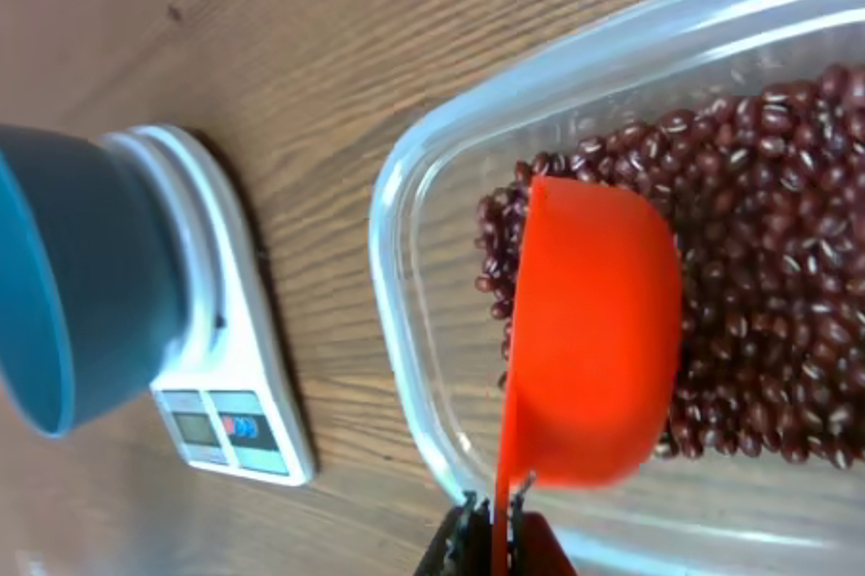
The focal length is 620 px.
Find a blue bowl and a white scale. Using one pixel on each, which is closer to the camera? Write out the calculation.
Blue bowl: pixel (54, 219), depth ~ 26.9 cm
White scale: pixel (221, 387), depth ~ 37.0 cm
Compare the depths: 26.9 < 37.0
Closer: blue bowl
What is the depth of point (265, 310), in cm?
34.2
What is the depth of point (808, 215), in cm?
14.6
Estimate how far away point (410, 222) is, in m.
0.17
